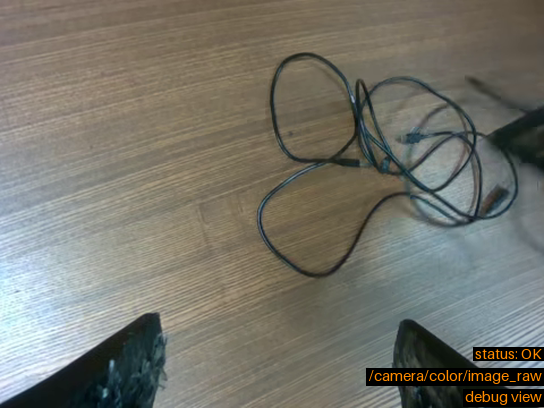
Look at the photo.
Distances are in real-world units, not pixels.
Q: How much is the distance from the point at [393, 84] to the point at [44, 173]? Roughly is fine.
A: around 36 centimetres
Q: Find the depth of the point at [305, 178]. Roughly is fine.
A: around 37 centimetres
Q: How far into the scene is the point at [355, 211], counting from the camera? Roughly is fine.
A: around 38 centimetres
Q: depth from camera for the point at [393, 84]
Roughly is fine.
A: around 41 centimetres
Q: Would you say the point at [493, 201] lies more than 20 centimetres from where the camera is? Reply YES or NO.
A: YES
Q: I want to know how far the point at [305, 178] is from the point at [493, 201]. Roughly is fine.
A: around 24 centimetres
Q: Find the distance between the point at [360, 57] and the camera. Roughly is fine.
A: around 41 centimetres
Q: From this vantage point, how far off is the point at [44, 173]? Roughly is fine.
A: around 31 centimetres
